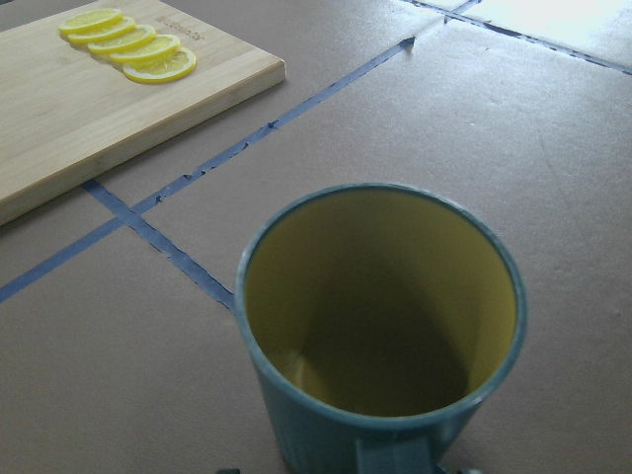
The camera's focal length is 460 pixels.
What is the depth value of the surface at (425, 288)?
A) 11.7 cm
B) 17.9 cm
B
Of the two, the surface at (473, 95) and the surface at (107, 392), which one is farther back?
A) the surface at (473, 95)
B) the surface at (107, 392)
A
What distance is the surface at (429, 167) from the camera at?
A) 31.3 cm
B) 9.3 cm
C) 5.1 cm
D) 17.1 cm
A
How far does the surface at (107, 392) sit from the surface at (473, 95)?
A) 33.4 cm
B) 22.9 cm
A
